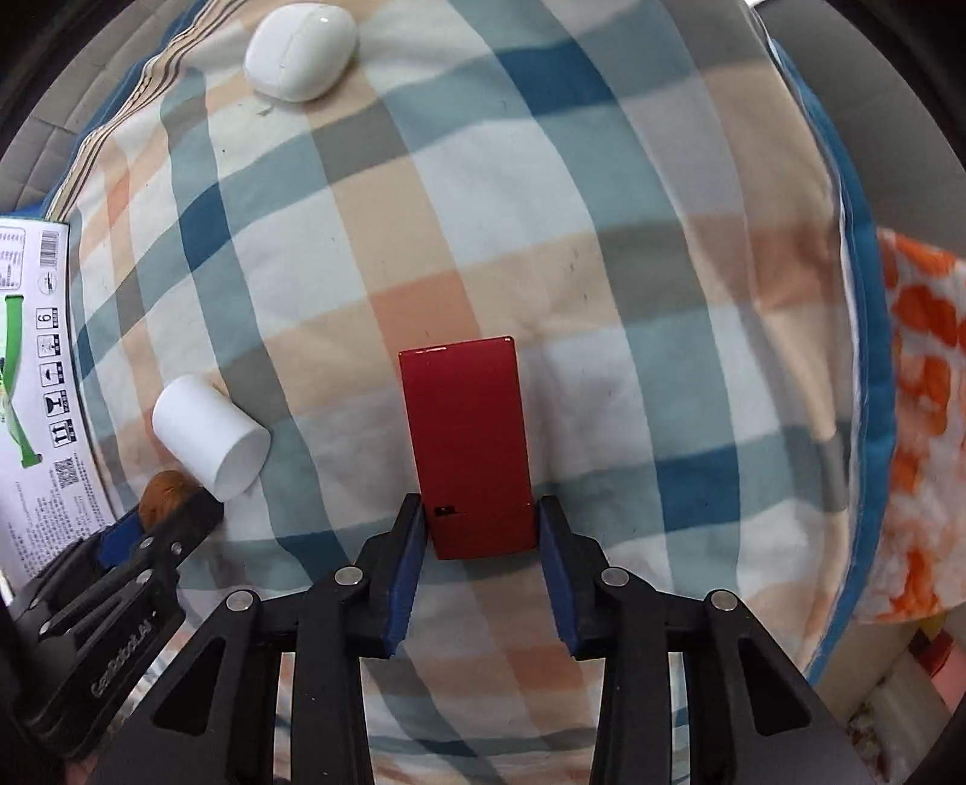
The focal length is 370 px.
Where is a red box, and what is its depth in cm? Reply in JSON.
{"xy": [460, 390], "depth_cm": 9.7}
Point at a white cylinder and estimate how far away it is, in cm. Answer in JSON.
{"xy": [206, 432], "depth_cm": 10.1}
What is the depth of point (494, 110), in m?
0.088
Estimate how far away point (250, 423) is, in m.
0.112
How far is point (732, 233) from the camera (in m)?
0.082
